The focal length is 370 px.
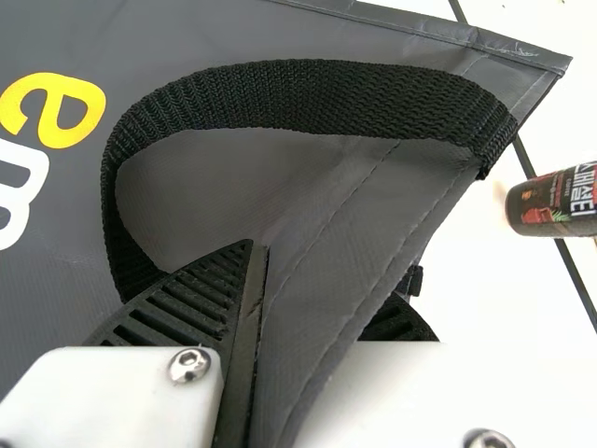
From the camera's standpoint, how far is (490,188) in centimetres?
44.8

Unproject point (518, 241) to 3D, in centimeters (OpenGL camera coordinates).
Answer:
(26.9, -2.8, -44.3)

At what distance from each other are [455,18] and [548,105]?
7.12 inches

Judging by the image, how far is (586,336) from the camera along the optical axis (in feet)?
1.45

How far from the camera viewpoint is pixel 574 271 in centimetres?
45.9

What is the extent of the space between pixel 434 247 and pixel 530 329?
0.15m

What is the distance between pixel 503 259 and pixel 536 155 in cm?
16.2

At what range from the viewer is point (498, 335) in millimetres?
406

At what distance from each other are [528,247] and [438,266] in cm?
13.7

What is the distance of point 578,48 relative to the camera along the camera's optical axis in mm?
564

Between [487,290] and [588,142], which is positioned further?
[588,142]

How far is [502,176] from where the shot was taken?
458 millimetres

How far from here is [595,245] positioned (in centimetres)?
47.9

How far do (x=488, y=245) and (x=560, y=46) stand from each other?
14.53 inches

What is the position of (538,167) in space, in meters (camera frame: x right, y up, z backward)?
(0.320, 0.067, -0.479)

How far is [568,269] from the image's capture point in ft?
1.50

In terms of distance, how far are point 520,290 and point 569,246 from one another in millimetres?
106

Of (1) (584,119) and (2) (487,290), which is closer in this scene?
(2) (487,290)

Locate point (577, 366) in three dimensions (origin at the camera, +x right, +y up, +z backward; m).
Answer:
(0.331, -0.176, -0.428)

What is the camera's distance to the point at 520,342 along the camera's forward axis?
0.41 metres
